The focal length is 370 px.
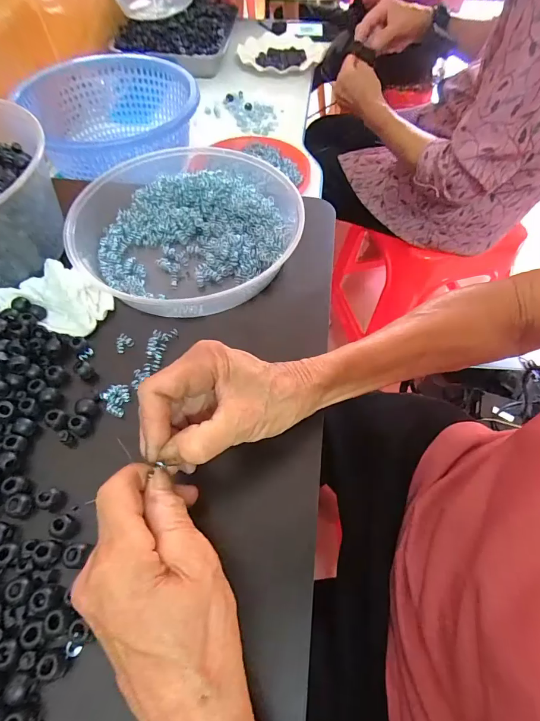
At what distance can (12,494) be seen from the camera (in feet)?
0.86

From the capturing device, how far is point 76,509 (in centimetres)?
27.0

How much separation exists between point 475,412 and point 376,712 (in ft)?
1.67

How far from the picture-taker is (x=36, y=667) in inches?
8.36

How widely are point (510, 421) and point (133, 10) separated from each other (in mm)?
1152

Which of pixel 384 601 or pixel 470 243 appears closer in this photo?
pixel 384 601

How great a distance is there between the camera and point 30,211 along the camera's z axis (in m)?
0.34

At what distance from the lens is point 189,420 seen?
0.26 meters

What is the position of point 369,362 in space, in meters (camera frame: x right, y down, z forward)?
(0.075, 0.002, 0.283)

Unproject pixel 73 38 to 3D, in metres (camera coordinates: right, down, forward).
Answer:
(-0.464, -0.764, 0.901)

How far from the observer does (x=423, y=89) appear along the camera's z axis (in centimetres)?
126.1

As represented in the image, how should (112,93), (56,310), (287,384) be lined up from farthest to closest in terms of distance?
(112,93) → (56,310) → (287,384)

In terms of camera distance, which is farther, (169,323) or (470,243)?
(470,243)

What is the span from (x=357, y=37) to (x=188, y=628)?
999mm

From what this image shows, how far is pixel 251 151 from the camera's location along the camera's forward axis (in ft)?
2.15

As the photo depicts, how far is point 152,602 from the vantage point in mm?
160

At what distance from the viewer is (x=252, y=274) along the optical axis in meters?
0.38

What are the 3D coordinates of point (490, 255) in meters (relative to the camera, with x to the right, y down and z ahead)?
(0.518, -0.247, 0.876)

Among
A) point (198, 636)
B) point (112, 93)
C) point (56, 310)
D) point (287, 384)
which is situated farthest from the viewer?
point (112, 93)

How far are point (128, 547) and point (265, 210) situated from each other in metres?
0.35

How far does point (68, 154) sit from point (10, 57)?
0.54 metres

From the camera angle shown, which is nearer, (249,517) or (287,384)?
(287,384)

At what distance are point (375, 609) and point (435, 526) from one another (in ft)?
0.51
